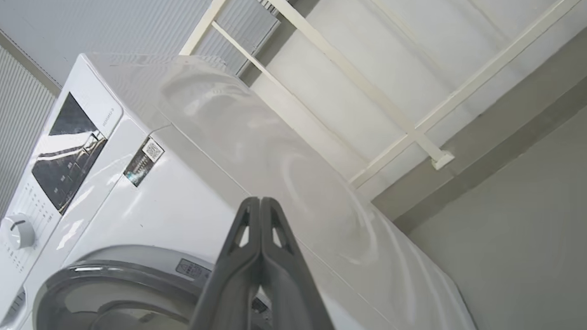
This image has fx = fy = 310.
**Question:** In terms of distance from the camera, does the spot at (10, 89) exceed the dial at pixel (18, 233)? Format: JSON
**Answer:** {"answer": true}

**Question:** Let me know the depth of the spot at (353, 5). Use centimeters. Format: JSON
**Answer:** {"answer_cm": 100.0}

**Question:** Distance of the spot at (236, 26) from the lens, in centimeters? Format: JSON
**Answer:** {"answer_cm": 104.3}

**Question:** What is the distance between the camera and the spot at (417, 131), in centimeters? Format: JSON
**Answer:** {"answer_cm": 108.8}

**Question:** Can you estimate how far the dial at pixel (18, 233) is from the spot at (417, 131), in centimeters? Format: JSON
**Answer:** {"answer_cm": 107.2}

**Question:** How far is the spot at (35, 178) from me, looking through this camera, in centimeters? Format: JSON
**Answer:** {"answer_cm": 39.6}

